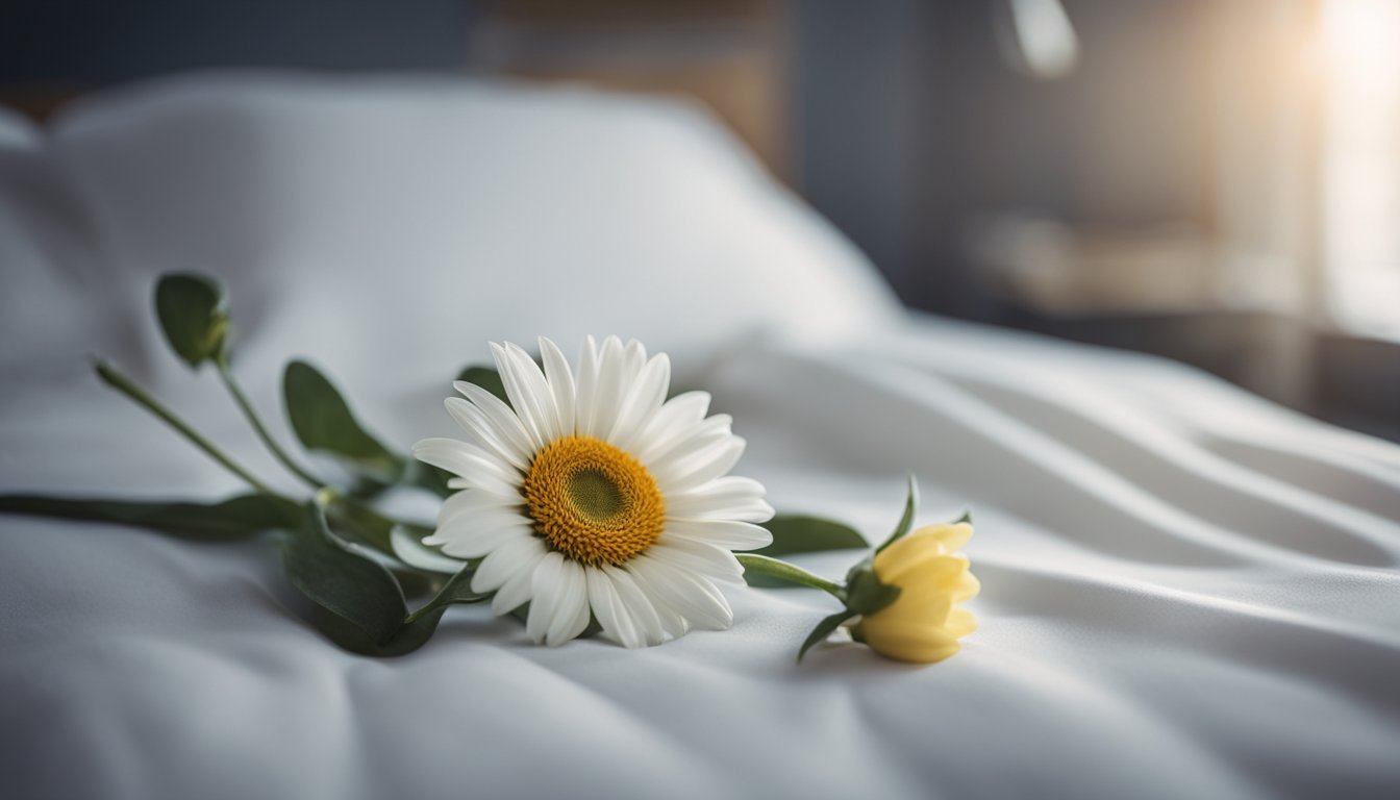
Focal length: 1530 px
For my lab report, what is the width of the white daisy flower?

Approx. 8.6 centimeters.

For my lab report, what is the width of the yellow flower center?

Approx. 3.5 centimeters.

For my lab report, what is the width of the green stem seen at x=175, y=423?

Approx. 0.3 centimeters.

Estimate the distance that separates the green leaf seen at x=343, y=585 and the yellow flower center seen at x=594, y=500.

Approx. 6.9 centimeters.

